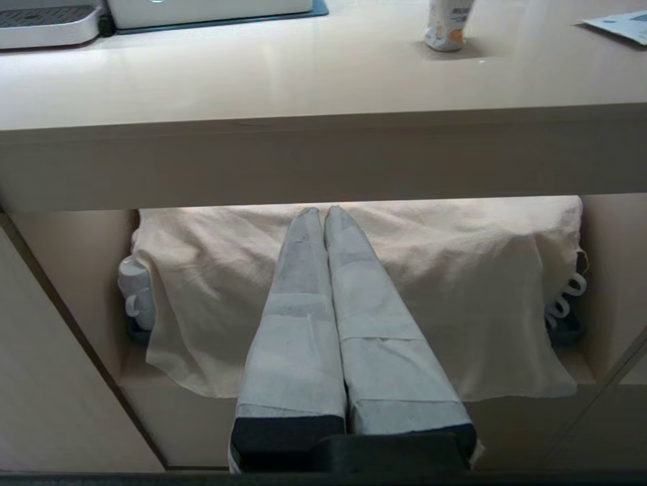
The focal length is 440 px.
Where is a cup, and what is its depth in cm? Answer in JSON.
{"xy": [446, 24], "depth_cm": 46.7}
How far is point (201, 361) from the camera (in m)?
0.770
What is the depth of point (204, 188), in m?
0.463
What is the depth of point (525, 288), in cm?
68.2
